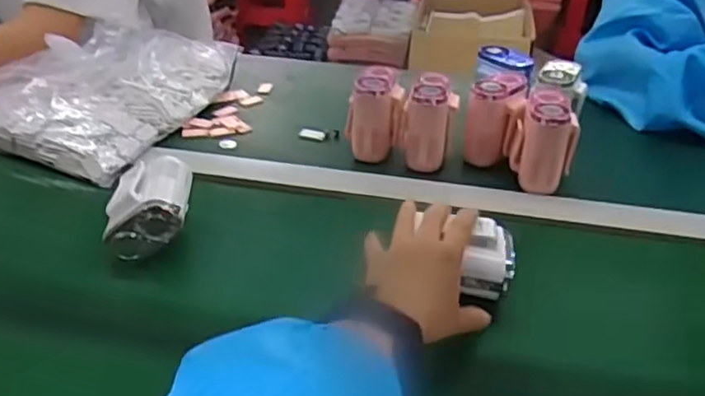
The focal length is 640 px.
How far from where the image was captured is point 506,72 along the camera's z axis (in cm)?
68.6

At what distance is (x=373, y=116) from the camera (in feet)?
2.146

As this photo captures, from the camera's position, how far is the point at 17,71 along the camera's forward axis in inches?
29.22

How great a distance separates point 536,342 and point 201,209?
78.4 centimetres

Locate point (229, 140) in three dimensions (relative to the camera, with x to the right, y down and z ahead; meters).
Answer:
(-0.138, -0.065, 0.724)

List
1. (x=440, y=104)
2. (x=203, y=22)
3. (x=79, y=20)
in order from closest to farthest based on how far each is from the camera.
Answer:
(x=440, y=104) < (x=79, y=20) < (x=203, y=22)

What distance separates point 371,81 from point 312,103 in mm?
201

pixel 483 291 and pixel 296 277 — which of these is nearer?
pixel 483 291

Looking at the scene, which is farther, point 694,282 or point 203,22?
point 203,22

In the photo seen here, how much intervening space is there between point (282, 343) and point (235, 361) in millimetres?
26

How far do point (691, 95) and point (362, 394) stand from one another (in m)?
0.634

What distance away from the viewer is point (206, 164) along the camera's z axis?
23.34 inches

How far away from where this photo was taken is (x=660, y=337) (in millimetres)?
1007

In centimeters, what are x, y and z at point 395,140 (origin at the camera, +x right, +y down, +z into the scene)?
(4.6, -6.1, 68.4)

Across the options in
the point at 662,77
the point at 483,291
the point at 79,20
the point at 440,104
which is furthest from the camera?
the point at 79,20

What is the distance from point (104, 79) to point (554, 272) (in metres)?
0.805

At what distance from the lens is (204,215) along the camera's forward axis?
22.79 inches

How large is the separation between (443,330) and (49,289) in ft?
2.715

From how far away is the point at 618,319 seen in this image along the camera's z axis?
1.065 meters

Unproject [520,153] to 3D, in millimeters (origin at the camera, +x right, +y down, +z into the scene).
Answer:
(165, -44, 634)

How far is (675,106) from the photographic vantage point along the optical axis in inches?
28.97

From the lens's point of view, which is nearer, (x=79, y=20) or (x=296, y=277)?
(x=296, y=277)

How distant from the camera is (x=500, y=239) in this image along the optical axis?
1.568ft
